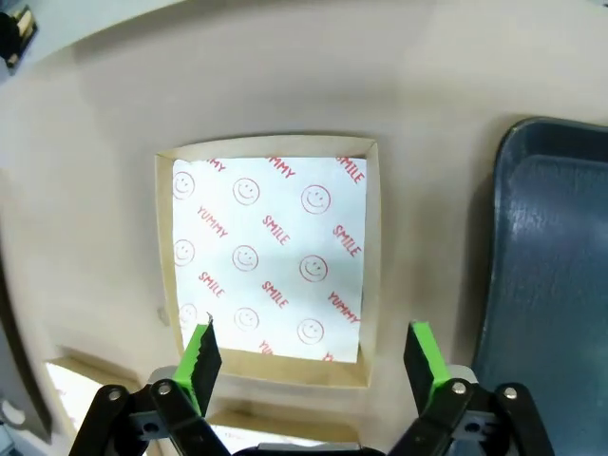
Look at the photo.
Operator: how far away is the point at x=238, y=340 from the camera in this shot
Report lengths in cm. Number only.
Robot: 23.9
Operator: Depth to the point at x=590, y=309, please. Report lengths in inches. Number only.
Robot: 7.0
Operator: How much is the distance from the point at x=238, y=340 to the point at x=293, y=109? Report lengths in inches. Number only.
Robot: 6.4
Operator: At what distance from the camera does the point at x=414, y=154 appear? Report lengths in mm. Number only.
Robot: 192
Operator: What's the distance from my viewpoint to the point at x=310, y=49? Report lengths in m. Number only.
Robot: 0.191
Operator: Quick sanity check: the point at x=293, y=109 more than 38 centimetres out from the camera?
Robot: no
